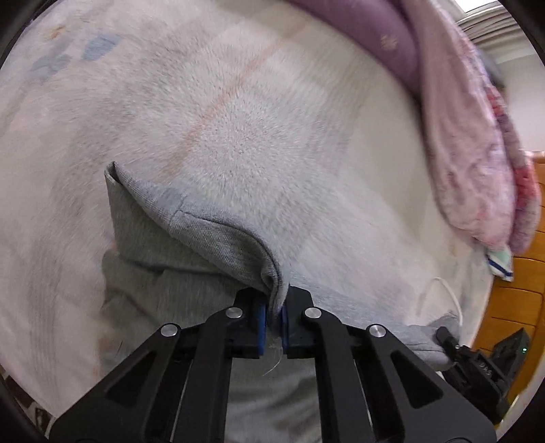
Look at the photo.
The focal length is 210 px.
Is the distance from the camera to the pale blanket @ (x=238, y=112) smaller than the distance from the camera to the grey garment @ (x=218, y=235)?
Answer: No
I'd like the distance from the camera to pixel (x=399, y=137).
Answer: 28.4 cm
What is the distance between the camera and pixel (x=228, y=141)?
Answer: 18.8 cm
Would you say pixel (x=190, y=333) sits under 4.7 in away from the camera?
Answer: Yes
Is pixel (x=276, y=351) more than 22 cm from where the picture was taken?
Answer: No
